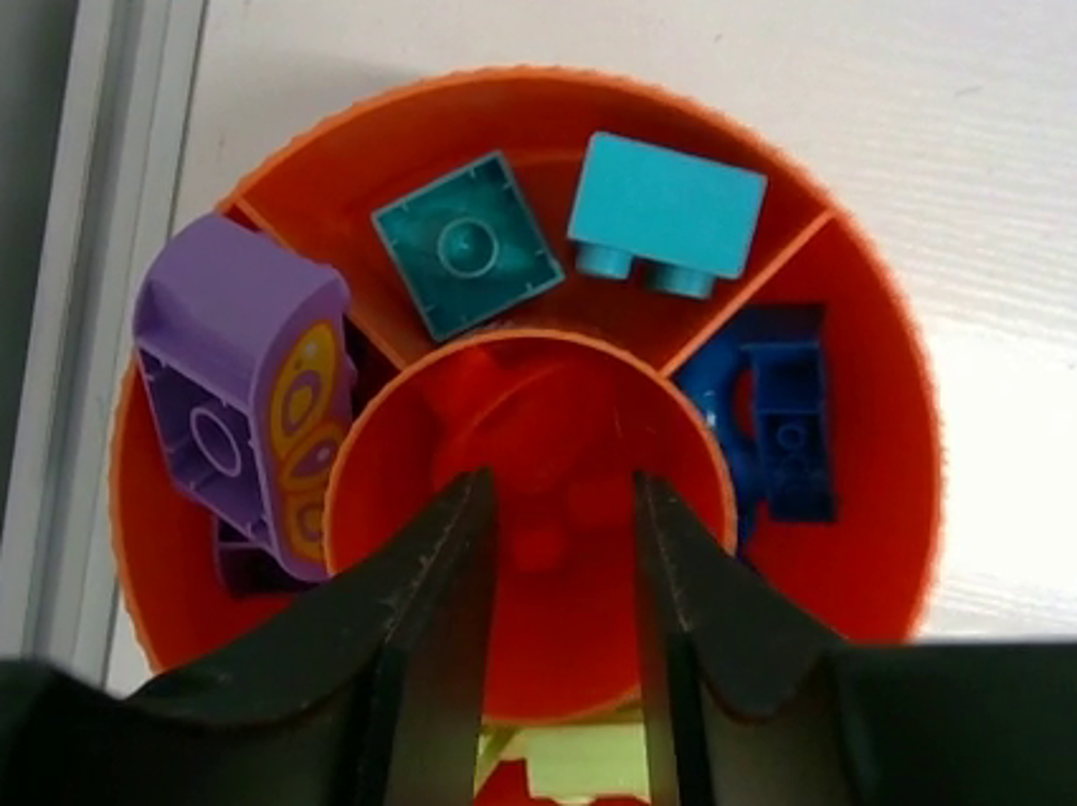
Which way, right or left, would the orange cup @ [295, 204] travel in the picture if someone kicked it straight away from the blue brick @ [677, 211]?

left

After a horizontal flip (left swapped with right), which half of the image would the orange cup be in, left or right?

right

